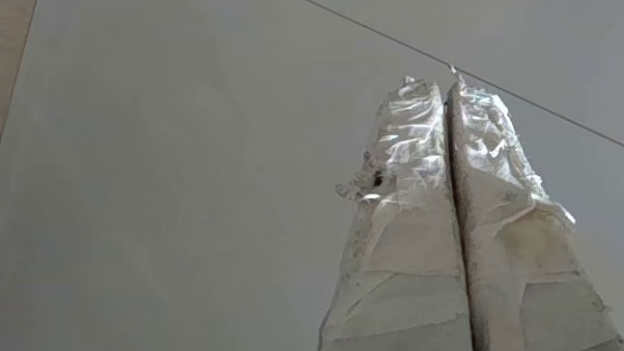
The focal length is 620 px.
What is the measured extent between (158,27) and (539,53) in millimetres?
364

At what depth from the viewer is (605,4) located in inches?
13.83

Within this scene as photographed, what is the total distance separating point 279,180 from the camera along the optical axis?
1.729ft

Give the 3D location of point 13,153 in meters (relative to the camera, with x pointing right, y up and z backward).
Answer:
(-0.341, 0.027, -0.766)

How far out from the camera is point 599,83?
35.9 centimetres

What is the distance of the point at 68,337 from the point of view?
73.8cm

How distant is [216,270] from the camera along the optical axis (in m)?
0.584

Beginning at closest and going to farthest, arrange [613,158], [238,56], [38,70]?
[613,158] → [238,56] → [38,70]

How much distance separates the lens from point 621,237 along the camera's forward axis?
0.360m

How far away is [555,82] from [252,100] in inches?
10.19

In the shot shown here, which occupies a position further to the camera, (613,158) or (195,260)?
(195,260)

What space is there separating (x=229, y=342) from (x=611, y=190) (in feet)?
1.205

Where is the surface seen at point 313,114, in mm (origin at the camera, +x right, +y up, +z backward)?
(3, 49, -498)

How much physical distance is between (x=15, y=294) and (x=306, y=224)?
45.4cm

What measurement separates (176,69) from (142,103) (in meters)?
0.058

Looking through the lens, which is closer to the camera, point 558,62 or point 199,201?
point 558,62

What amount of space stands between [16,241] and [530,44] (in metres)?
0.646

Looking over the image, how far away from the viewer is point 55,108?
2.322 feet

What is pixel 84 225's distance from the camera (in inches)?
27.47

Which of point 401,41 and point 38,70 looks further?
point 38,70

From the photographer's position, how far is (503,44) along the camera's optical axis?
394 millimetres

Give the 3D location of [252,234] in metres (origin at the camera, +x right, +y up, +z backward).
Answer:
(-0.049, -0.050, -0.552)

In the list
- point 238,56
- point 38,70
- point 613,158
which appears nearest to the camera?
point 613,158
